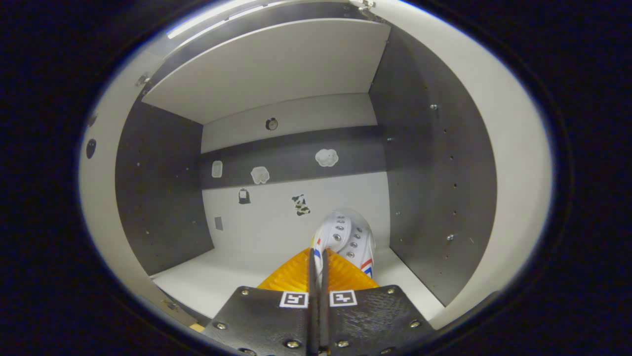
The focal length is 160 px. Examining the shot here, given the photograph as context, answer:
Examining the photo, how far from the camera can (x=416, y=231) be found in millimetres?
210

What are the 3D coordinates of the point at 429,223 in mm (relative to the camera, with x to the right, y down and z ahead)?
(156, 65, 171)

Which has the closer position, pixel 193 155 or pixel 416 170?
pixel 416 170

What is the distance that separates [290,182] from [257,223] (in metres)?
0.15

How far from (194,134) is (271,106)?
25.8 centimetres

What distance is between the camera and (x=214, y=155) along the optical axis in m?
0.38

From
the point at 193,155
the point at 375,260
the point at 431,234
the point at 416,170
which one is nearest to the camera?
the point at 431,234

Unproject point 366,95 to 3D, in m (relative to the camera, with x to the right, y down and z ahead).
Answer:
(0.130, -0.258, 0.347)

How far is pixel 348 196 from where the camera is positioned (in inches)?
13.93

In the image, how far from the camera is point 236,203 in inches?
14.78

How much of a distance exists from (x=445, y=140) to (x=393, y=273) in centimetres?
27.1

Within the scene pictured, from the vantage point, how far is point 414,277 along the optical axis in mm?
191

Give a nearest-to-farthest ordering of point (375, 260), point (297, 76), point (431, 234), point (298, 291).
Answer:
point (298, 291), point (431, 234), point (297, 76), point (375, 260)

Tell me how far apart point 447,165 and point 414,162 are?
0.08 meters

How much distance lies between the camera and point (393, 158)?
11.62 inches

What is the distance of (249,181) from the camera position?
372 millimetres

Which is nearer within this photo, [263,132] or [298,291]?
[298,291]

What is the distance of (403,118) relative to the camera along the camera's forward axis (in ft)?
0.70

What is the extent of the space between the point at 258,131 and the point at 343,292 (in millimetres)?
410

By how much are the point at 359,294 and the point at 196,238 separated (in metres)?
0.46

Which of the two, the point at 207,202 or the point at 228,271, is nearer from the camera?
the point at 228,271

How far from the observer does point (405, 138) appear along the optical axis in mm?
223

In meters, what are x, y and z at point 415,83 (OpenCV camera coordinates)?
(0.130, -0.148, 0.139)
